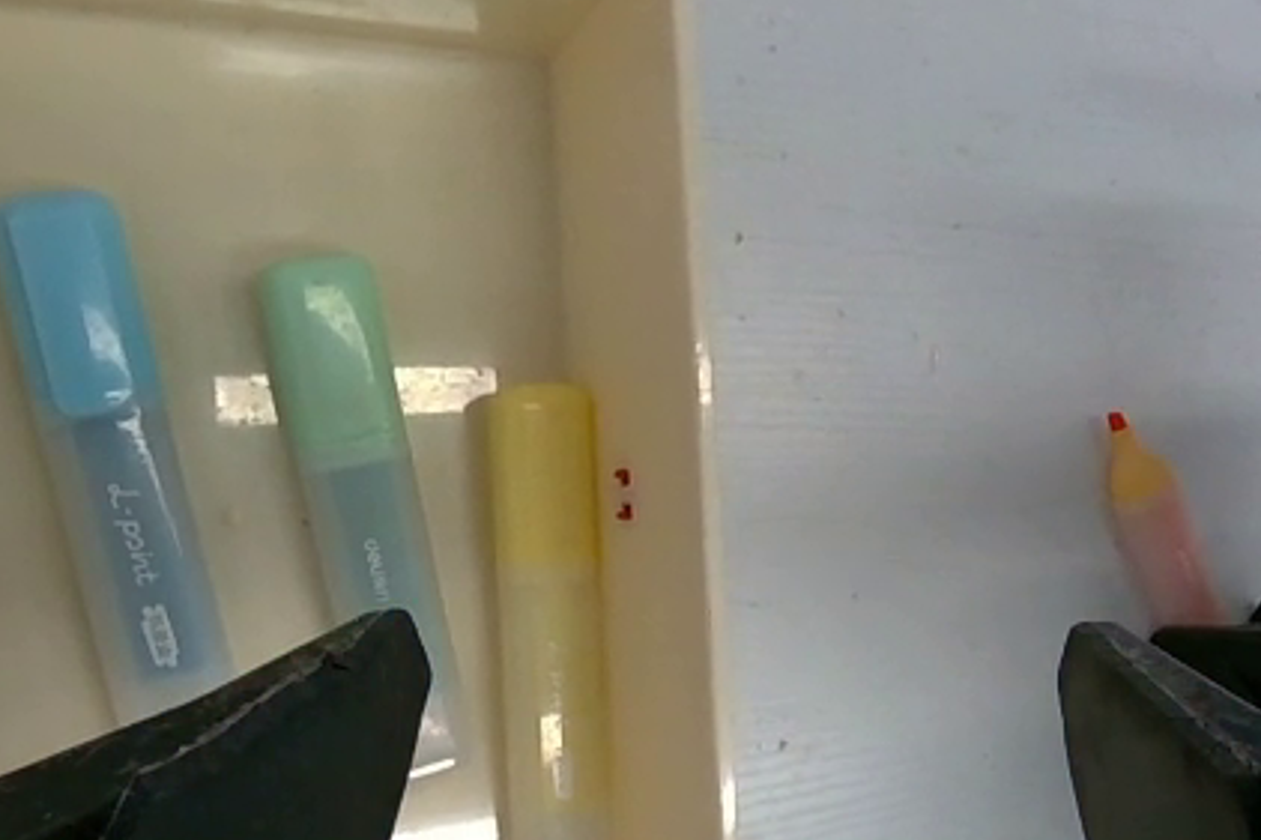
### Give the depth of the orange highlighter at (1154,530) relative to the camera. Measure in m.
Around 0.382 meters.

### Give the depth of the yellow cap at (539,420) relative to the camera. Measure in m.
Around 0.270 meters.

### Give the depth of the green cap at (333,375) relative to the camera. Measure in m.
Around 0.251 meters.

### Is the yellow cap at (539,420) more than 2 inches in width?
No.

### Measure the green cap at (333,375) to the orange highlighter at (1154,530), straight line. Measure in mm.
Around 257 millimeters.

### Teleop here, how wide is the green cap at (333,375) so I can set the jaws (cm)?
Around 2.6 centimeters.

